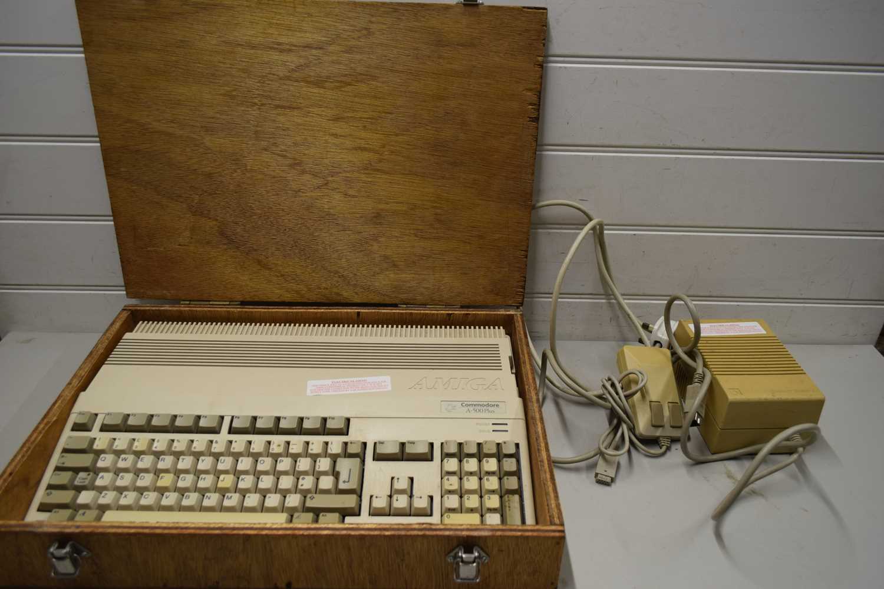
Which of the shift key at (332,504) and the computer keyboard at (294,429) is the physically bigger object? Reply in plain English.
the computer keyboard
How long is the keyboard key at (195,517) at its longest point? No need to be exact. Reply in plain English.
169 mm or so.
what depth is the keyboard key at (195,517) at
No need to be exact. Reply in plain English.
Depth: 725 mm.
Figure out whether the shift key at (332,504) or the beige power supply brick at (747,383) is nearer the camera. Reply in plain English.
The nearer one is the shift key.
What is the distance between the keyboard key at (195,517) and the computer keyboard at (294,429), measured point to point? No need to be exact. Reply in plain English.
Close to 127 mm.
